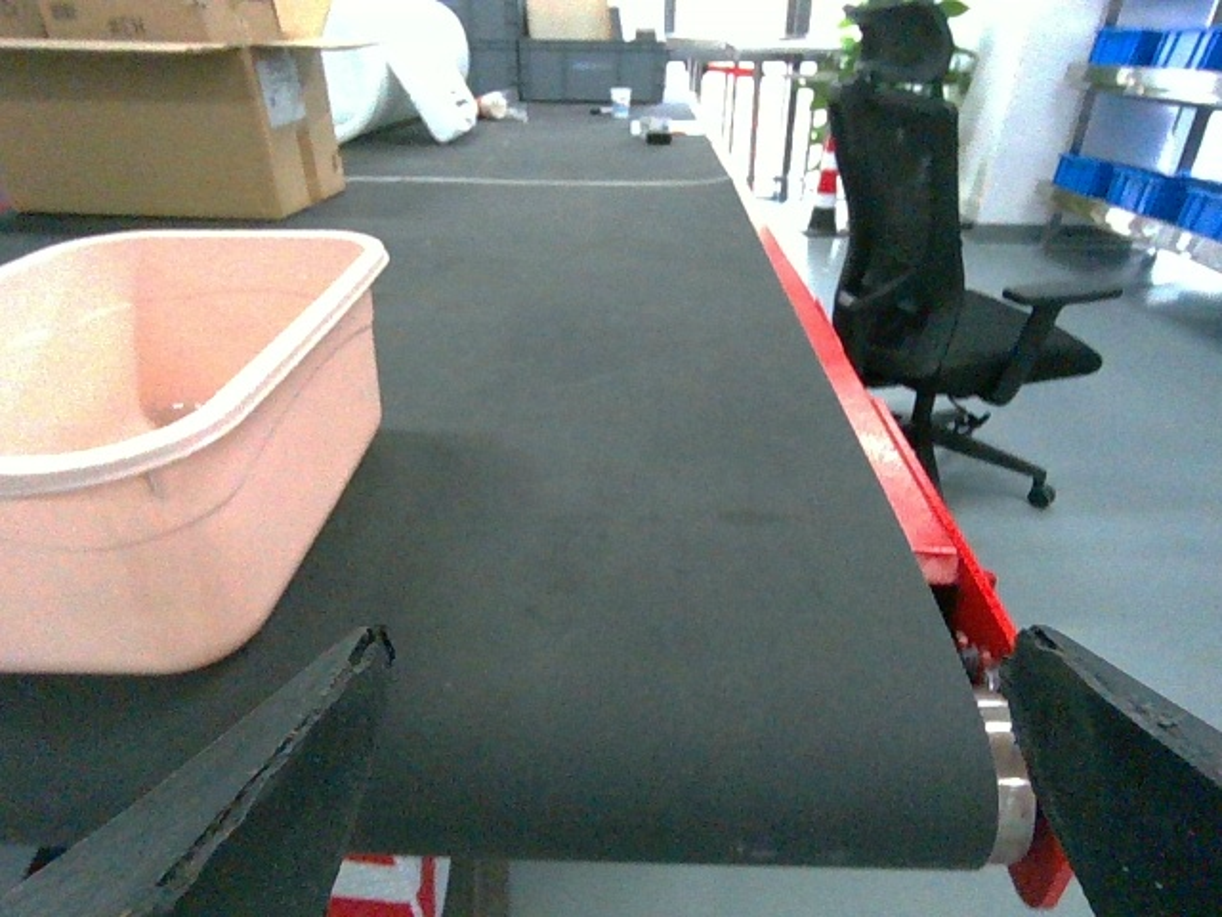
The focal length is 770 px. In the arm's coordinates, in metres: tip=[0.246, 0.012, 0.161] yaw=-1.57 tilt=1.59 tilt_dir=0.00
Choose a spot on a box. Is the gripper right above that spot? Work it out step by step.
Box: pixel (172, 518)
Where the gripper would land: below the image
Offset right in the image ≈ -0.201 m
Offset up in the image ≈ 0.192 m
Image right, in the arm's axes = (cos(yaw), sin(yaw)) = (cos(-1.57), sin(-1.57)) = (0.001, -1.000)
Image up, in the arm's axes = (-sin(yaw), cos(yaw)) = (1.000, 0.001)
Move = offset right × image right + offset up × image up = -0.201 × (0.001, -1.000) + 0.192 × (1.000, 0.001) = (0.192, 0.201) m
New position = tip + move = (0.246, 0.012) + (0.192, 0.201) = (0.438, 0.213) m
Length of the move = √(0.192² + 0.201²) = 0.278 m
Lined up (within 0.02 m)? 0.278 ≥ 0.02, so no
